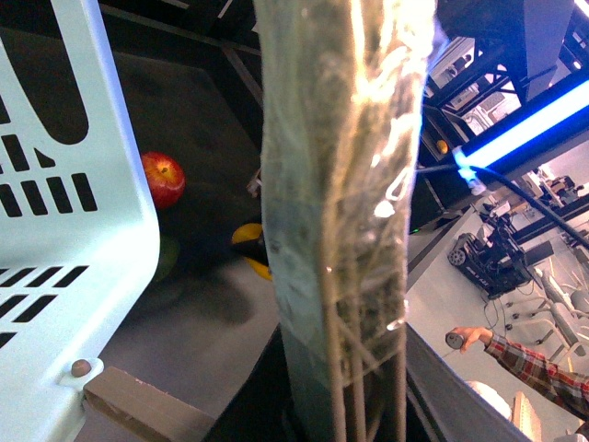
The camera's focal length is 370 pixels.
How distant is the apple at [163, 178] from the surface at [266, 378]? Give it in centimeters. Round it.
48 cm.
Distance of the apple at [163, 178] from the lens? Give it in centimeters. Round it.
50 cm.
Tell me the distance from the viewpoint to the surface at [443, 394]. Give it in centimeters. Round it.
6 cm.
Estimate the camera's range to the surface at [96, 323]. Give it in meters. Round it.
0.16 m.
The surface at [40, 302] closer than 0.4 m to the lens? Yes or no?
Yes.
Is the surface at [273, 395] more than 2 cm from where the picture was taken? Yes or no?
Yes.
